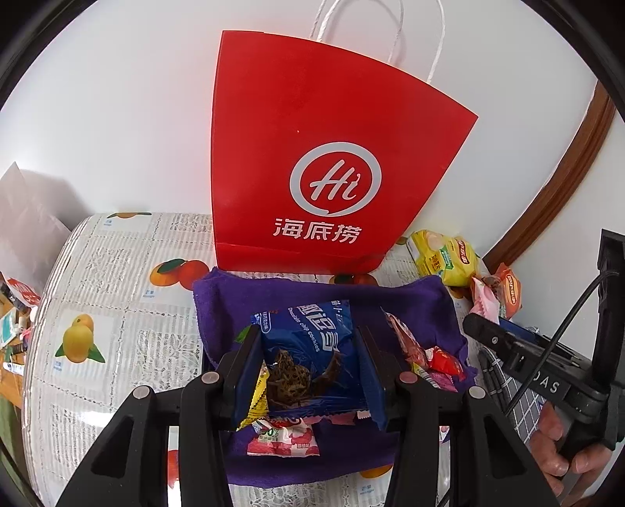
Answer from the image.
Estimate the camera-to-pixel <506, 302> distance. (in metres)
0.346 m
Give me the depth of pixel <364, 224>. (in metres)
0.255 m
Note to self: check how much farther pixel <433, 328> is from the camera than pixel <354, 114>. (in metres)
0.164 m
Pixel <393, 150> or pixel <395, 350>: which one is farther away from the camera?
pixel <395, 350>
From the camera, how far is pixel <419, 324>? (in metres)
0.319 m
